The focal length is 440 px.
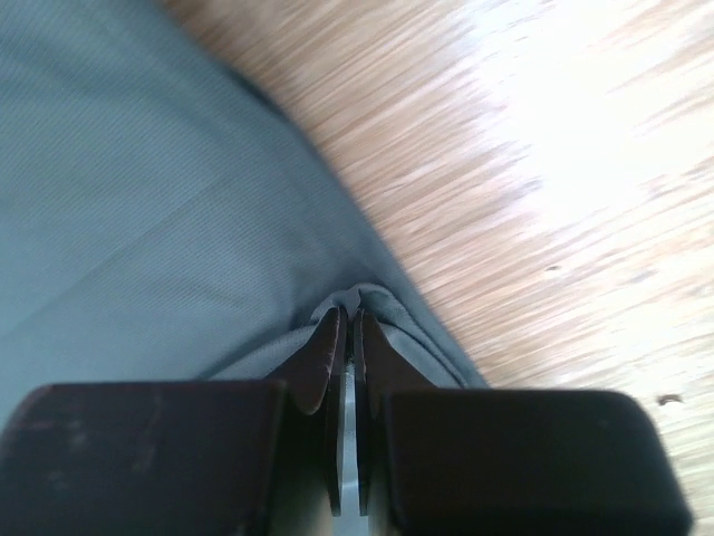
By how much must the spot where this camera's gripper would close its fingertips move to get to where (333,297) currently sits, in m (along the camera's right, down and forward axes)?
(-0.007, -0.007, 0.016)

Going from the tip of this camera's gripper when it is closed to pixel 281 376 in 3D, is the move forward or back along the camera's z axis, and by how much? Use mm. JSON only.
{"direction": "back", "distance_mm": 62}

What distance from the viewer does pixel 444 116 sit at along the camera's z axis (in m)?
0.13

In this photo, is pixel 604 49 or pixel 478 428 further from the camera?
pixel 604 49

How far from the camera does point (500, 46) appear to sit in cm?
12.2

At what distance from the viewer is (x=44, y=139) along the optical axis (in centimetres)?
14.3

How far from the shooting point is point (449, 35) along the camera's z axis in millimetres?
121

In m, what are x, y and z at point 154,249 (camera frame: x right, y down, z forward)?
(-0.076, -0.007, 0.163)

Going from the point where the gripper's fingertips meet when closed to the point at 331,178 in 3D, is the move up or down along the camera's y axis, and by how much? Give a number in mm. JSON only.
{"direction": "up", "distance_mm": 47}

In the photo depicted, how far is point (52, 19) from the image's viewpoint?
4.86 inches

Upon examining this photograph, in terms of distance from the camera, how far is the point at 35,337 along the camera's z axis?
0.19 m

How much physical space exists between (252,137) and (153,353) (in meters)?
0.11

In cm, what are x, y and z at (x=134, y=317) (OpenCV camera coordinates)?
(-9.3, 2.1, 18.0)

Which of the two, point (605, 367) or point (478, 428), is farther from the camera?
point (605, 367)

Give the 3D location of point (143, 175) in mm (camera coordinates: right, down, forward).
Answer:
(-73, -31, 148)

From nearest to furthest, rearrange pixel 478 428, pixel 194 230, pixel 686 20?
1. pixel 478 428
2. pixel 686 20
3. pixel 194 230

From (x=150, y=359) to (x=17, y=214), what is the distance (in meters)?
0.07

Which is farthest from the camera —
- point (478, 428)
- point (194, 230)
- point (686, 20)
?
point (194, 230)

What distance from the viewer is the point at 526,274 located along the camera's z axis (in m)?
0.16

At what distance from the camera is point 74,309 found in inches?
7.09

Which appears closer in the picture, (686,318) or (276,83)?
(276,83)

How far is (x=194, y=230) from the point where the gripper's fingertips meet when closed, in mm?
65

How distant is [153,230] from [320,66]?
0.276 feet

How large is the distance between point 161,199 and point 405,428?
140mm

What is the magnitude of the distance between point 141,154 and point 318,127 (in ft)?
0.20

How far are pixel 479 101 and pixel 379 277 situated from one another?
0.07m

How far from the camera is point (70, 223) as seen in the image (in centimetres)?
15.9
